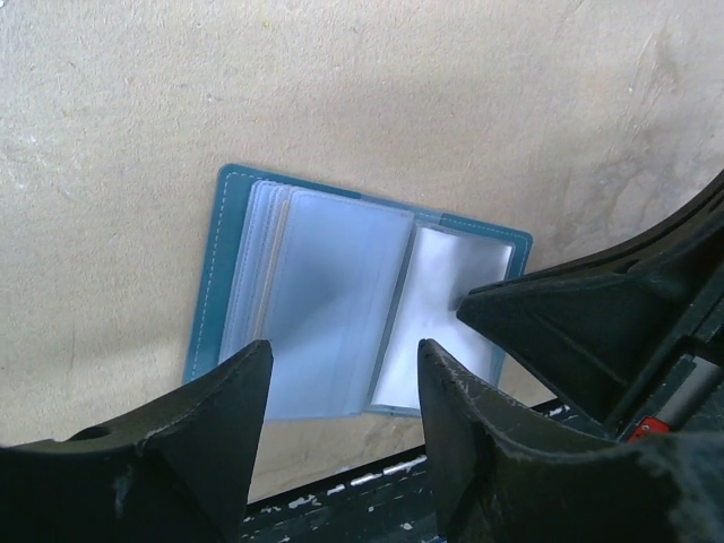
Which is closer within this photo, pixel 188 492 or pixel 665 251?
pixel 188 492

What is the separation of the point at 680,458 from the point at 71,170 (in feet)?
0.596

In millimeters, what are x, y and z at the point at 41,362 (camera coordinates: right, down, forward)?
(-124, 33, 165)

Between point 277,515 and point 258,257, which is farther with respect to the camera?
point 277,515

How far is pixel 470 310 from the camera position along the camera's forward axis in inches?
8.08

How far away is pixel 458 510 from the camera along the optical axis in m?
0.086

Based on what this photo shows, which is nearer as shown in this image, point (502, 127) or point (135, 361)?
point (135, 361)

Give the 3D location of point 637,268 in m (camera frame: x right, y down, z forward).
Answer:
(0.091, -0.002, 0.147)

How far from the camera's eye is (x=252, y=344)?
13.5cm

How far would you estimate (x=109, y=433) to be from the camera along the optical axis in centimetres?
7.1

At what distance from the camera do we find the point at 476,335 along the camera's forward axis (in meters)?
0.229

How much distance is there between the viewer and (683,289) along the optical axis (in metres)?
0.143

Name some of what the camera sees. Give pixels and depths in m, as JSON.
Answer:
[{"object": "single pale pocket", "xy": [436, 307], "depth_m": 0.213}]

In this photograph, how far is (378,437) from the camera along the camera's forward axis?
23.1cm

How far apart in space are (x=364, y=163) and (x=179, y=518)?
15.0 centimetres

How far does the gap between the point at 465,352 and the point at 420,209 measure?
80mm

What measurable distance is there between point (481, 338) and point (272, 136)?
0.470 feet

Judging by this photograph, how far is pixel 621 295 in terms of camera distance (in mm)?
159
